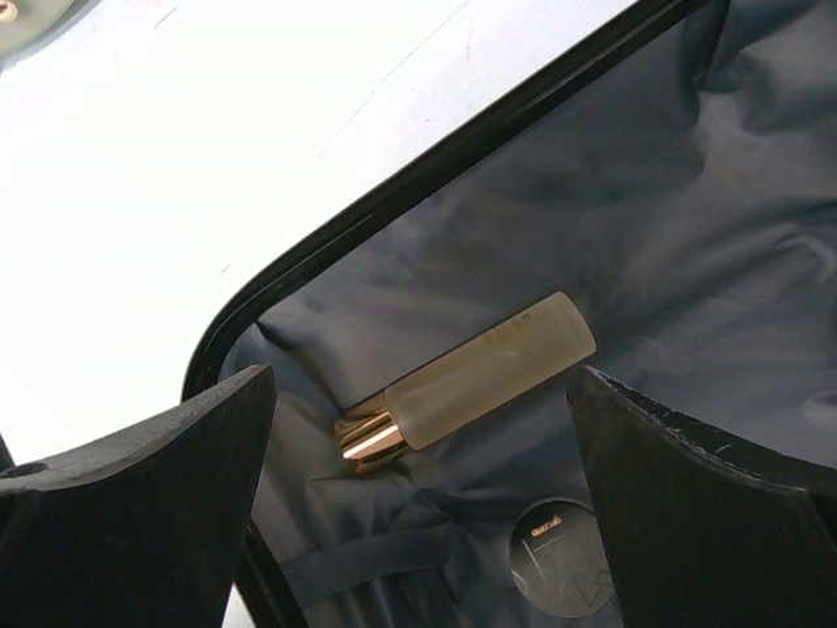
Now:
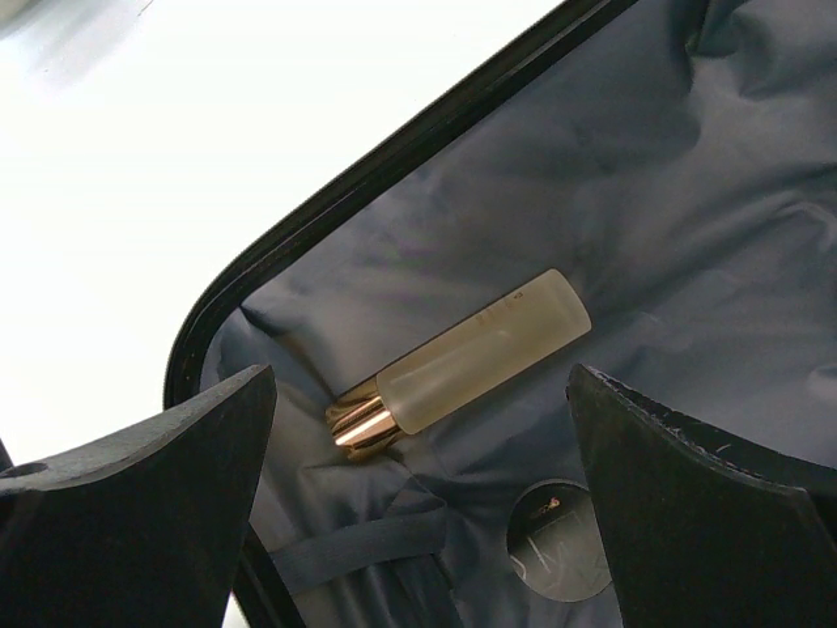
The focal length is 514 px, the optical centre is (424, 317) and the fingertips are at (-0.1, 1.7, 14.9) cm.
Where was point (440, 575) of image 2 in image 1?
[443, 588]
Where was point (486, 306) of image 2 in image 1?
[494, 326]
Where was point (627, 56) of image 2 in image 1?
[638, 92]
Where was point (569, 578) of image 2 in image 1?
[569, 595]
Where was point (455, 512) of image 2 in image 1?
[459, 527]
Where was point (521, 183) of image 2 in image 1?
[531, 210]
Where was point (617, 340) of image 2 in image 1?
[621, 363]
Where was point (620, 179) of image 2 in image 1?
[627, 208]
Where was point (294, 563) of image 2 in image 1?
[303, 575]
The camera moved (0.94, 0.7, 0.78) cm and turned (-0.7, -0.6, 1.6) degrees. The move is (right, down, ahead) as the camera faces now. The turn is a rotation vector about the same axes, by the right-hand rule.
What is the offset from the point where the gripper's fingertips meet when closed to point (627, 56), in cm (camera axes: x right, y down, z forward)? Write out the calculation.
Same point in image 1: (638, 92)
Lens distortion: small
Corrected for the turn = (638, 92) rotated by (0.7, 0.6, -1.6) degrees = (639, 77)
Disparity in y = 77 - 56 = 21 px
Pixels from centre = 77 - 317 = -240 px
Depth = (focal length * move down - pixels from centre * move ahead) / disparity = (514 * 0.7 - (-240) * 0.78) / 21 = (359.8 - (-187.2)) / 21 = 547 / 21 = 26.0 cm
Right of the camera: about 10.4 cm
Down from the camera: about -13.4 cm
From the fingertips = (right, down, depth) - fingertips = (10.4, -13.4, 26.0) - (-0.1, 1.7, 14.9) = (10.5, -15.1, 11.1) cm
Between the fingers? no
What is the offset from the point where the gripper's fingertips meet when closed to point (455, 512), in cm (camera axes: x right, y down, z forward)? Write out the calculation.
Same point in image 1: (459, 527)
Lens distortion: small
Corrected for the turn = (459, 527) rotated by (0.7, 0.6, -1.6) degrees = (470, 519)
Disparity in x = 470 - 455 = 15 px
Pixels from centre = 470 - 424 = 46 px
Depth = (focal length * move right - pixels from centre * move ahead) / disparity = (514 * 0.94 - 46 * 0.78) / 15 = (483.16 - 35.88) / 15 = 447.28 / 15 = 29.8 cm
Right of the camera = (x - centre x) * depth / focal length = (455 - 424) * 29.8 / 514 = 1.8 cm
Down from the camera = (y - centre y) * depth / focal length = (512 - 317) * 29.8 / 514 = 11.3 cm
From the fingertips = (right, down, depth) - fingertips = (1.8, 11.3, 29.8) - (-0.1, 1.7, 14.9) = (1.9, 9.6, 14.9) cm
Between the fingers? no
